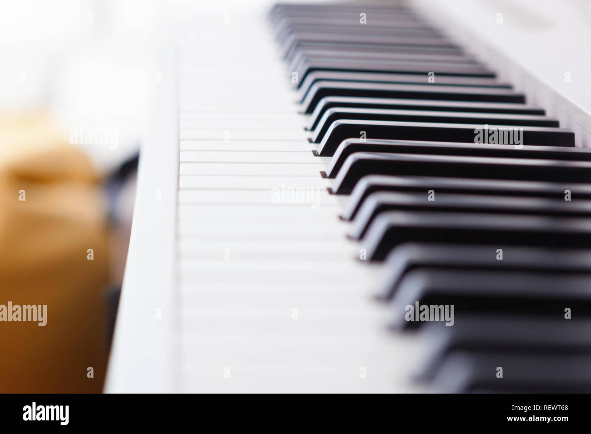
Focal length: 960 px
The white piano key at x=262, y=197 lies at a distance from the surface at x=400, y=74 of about 5 inches.
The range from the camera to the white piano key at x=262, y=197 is 12 inches.
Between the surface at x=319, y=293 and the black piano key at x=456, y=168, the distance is 3 inches.
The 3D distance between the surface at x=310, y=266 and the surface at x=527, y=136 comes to 4 inches.
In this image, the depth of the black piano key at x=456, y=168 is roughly 12 inches.
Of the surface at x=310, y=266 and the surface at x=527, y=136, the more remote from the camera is the surface at x=527, y=136.
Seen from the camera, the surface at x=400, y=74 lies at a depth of 16 inches.
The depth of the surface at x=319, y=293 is 10 inches.
